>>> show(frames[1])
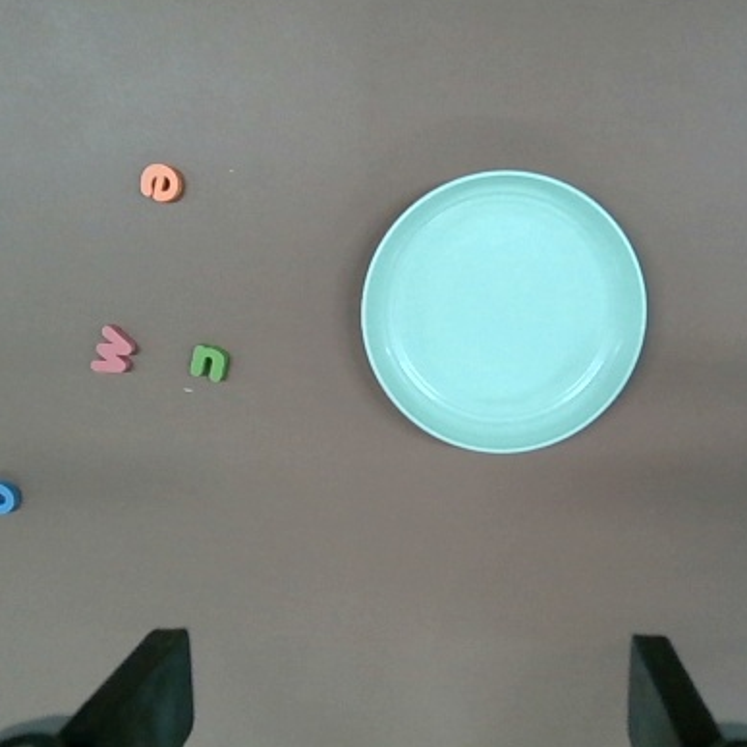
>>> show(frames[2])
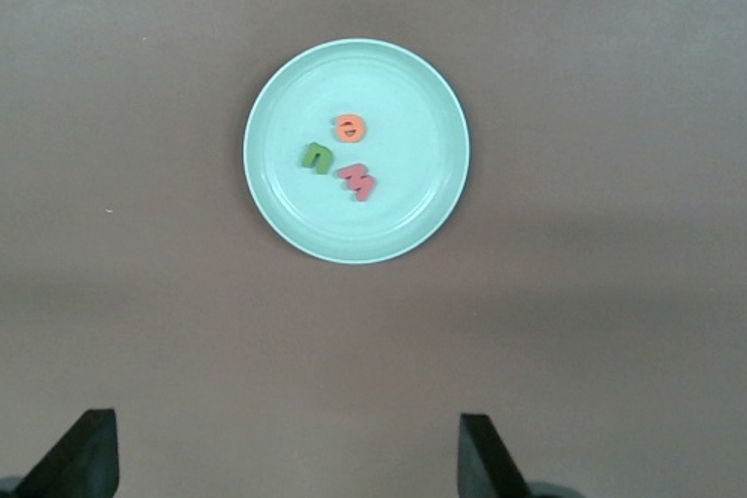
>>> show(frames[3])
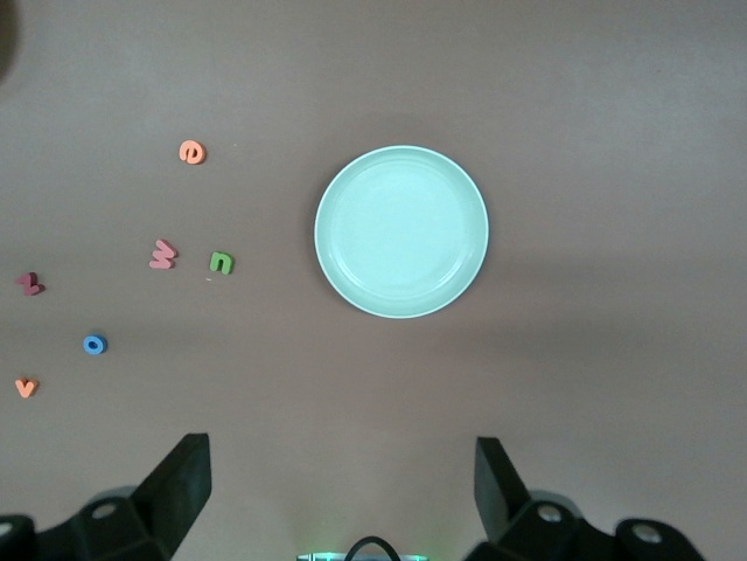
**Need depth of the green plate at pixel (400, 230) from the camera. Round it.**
53 centimeters

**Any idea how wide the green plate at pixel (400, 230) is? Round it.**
20 centimeters

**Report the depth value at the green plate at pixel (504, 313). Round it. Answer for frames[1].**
54 centimeters

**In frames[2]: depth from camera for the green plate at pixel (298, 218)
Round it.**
54 centimeters

